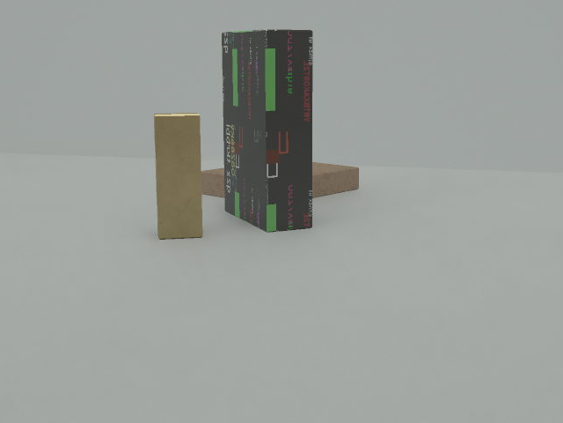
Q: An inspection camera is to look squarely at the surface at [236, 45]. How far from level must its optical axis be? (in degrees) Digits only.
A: 0
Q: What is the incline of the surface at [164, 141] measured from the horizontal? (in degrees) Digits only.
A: 90
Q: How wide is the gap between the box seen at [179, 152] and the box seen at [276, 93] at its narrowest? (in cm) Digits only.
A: 3.7
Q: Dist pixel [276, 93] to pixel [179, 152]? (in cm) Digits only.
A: 6.7
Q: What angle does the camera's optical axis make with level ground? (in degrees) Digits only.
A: 11
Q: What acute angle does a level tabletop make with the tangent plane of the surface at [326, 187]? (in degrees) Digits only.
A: 90
